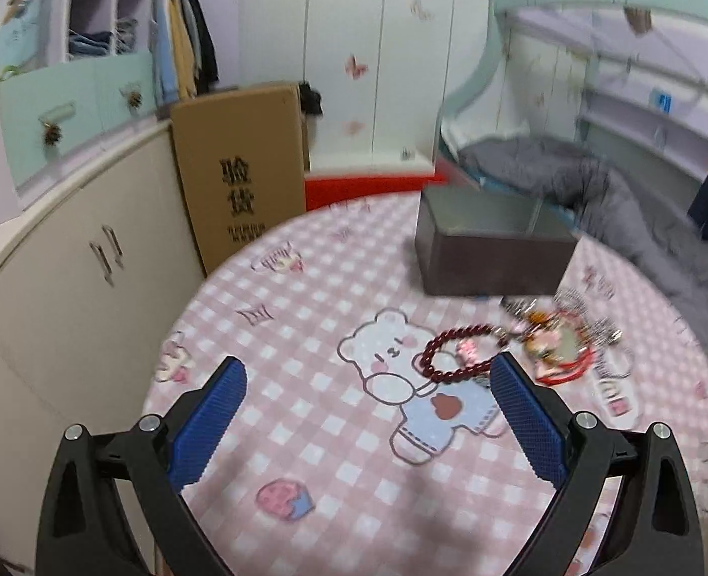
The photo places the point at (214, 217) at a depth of 106.0 centimetres.
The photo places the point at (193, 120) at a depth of 81.1 centimetres.
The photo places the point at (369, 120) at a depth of 154.9 centimetres.
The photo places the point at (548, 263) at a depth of 24.3 centimetres.
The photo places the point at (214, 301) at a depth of 26.4 centimetres.
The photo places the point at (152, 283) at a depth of 79.2 centimetres.
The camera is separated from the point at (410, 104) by 150.9 centimetres.
